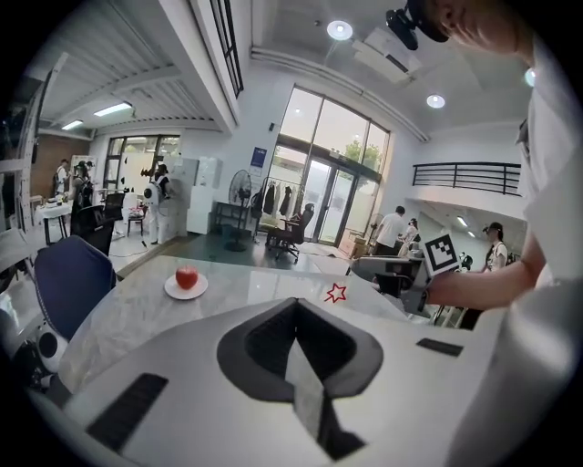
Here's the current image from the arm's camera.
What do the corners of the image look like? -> Dark and black
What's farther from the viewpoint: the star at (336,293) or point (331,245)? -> point (331,245)
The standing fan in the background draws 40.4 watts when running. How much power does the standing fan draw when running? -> The standing fan draws 40.4 watts.
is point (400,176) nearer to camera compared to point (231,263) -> nope
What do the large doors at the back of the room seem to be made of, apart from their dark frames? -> Glass
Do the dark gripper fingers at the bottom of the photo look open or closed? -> The gripper looks closed, with its fingertips meeting.
